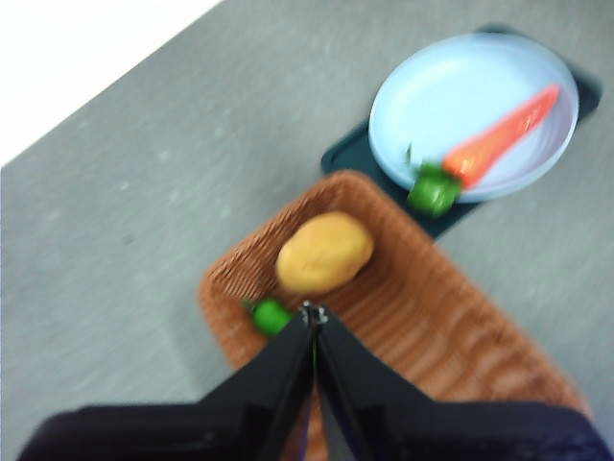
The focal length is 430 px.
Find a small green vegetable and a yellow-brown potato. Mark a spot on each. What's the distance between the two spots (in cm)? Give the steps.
Small green vegetable: pixel (270, 314), depth ~ 40.6 cm
Yellow-brown potato: pixel (329, 249), depth ~ 38.7 cm
Difference across the image ~ 8.2 cm
Depth difference = 40.6 - 38.7 = 1.9 cm
Distance = sqrt(difference across the image**2 + depth difference**2) = sqrt(8.2**2 + 1.9**2) = 8.4 cm
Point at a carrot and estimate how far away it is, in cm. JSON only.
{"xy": [470, 160], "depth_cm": 41.9}
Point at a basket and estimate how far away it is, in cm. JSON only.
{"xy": [410, 304], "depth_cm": 40.7}
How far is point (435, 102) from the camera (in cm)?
50.7
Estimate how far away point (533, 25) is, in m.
0.520
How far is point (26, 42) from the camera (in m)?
0.576
